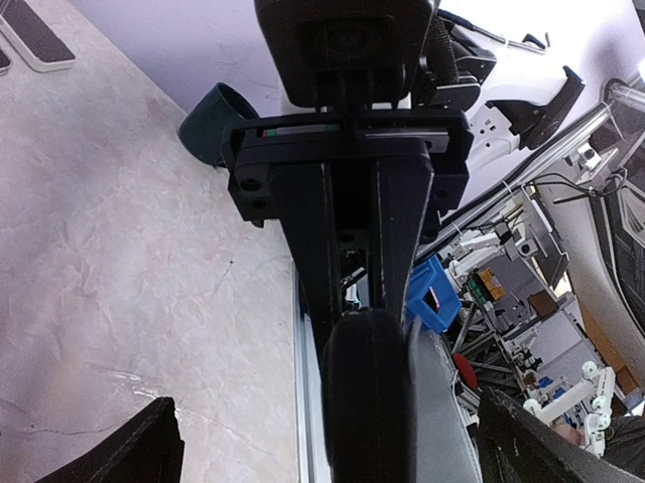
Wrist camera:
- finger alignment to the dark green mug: Left 13 centimeters, up 6 centimeters
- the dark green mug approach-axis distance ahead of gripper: 39 centimeters
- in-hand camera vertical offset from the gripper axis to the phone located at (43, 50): Up 16 centimeters
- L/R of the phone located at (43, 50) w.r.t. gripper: Left
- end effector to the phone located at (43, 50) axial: 26 centimeters
